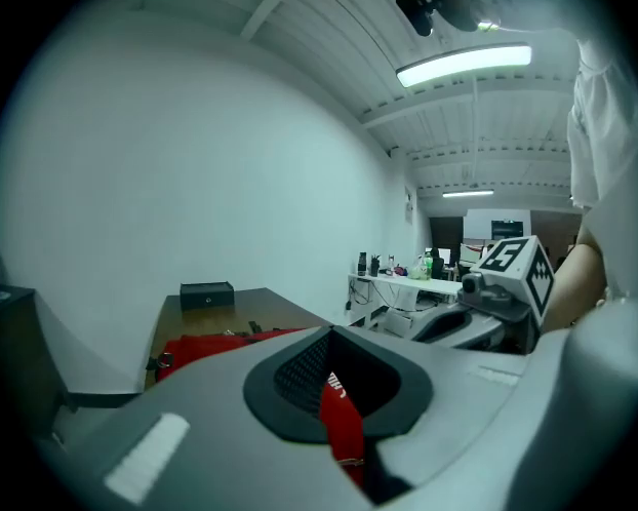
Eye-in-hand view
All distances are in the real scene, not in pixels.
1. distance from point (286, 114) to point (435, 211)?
about 5030 mm
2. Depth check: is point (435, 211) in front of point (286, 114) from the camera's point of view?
no
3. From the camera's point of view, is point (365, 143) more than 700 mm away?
yes
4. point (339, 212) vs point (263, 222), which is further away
point (339, 212)
